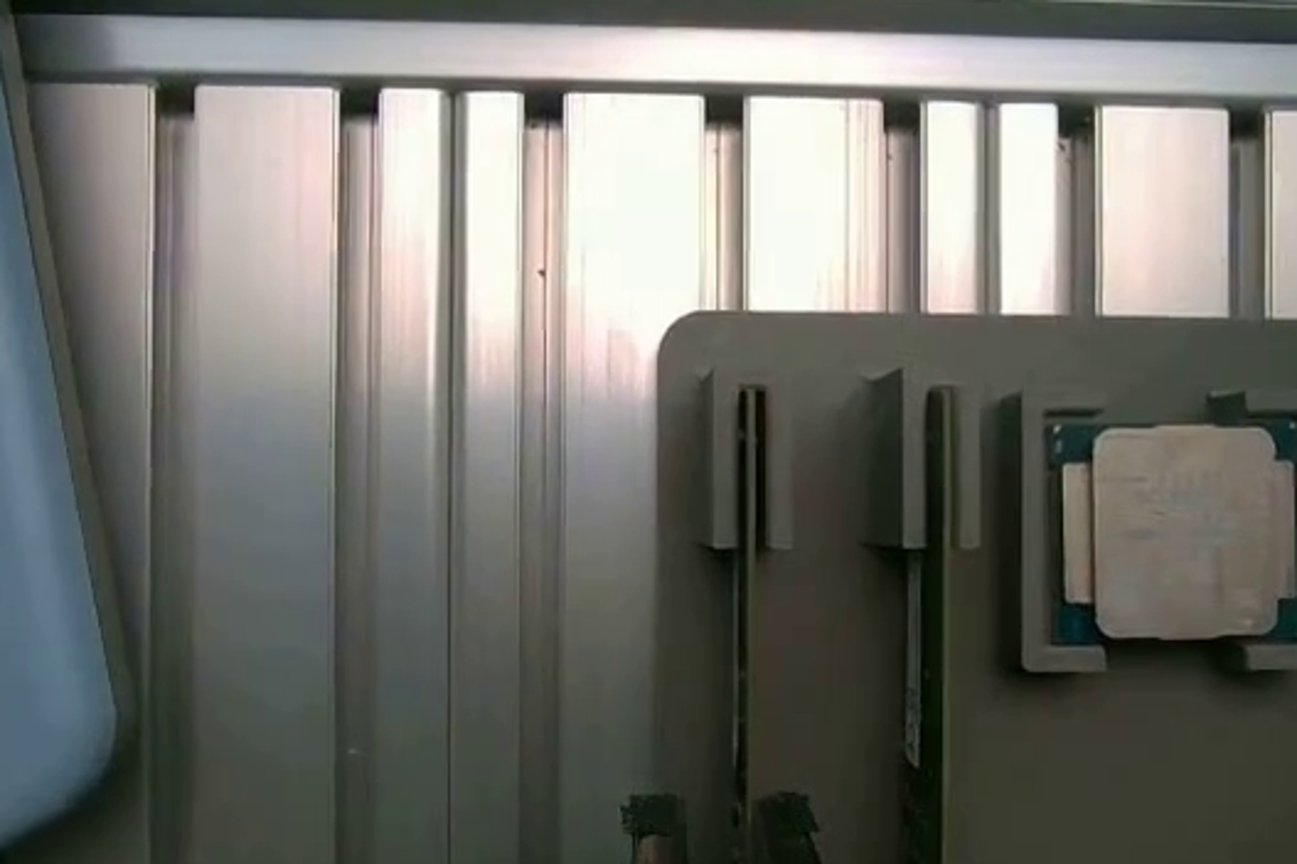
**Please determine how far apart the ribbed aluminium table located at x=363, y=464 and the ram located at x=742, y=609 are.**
about 8.8 cm

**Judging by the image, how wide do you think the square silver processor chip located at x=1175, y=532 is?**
about 3.9 cm

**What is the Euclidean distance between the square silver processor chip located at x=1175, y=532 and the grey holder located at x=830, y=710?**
about 7.8 cm

